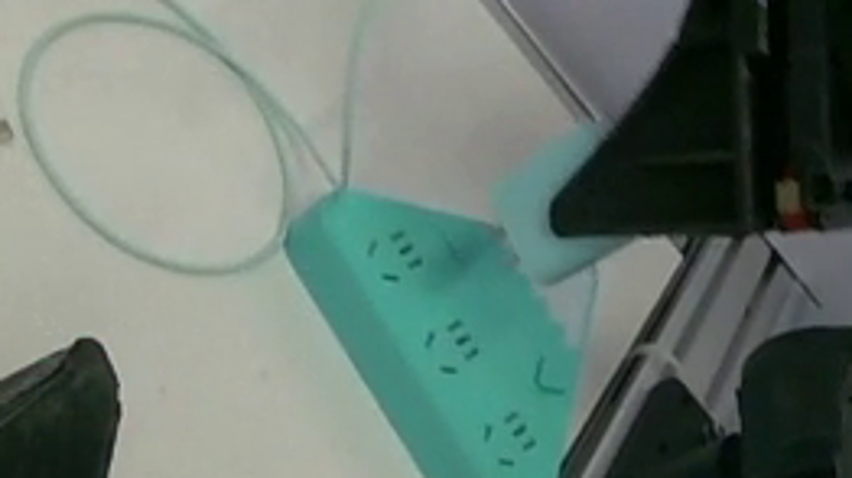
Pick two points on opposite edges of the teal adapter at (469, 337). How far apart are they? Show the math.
Actual size ≈ 8.2 cm
Opposite edges: (374, 398), (539, 294)
Size in the image = √((539 − 374)² + (398 − 294)²) = 195 px
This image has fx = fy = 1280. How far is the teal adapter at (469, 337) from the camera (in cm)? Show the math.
Depth = focal length × actual size ÷ size in the image = 1280 × 8.2 ÷ 195 = 53.8 cm
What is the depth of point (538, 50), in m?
0.751
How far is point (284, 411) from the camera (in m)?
0.464
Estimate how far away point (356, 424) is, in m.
0.487
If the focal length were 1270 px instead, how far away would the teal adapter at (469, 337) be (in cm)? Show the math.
Depth = focal length × actual size ÷ size in the image = 1270 × 8.2 ÷ 195 = 53.4 cm
